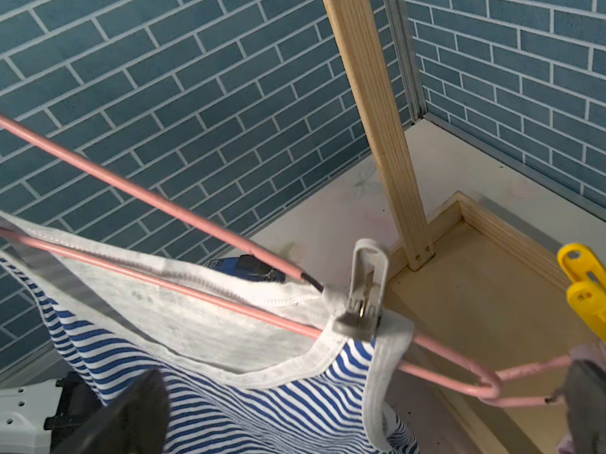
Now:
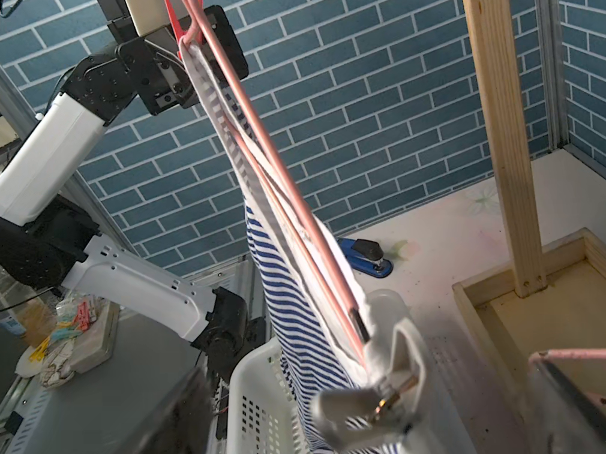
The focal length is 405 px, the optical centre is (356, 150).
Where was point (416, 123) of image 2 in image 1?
[283, 118]
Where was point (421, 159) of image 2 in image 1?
[293, 154]
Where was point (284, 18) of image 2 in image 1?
[104, 20]
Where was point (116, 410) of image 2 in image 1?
out of view
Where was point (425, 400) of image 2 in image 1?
moved
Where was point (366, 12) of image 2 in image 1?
[207, 5]
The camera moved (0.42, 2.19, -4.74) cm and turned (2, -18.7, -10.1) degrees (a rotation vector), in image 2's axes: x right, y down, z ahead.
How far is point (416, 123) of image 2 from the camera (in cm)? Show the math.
In image 1: (283, 118)
Lens distortion: small
With the camera's turn undone = (283, 118) rotated by (-2, 18.7, 10.1) degrees = (421, 132)
Shift in y = 132 - 123 = 9 px, too small to triangulate
Estimated depth ≈ 90.7 cm
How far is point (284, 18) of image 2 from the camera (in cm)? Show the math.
In image 1: (104, 20)
Lens distortion: small, but non-square pixels can throw off triangulation
Estimated depth ≈ 76.4 cm
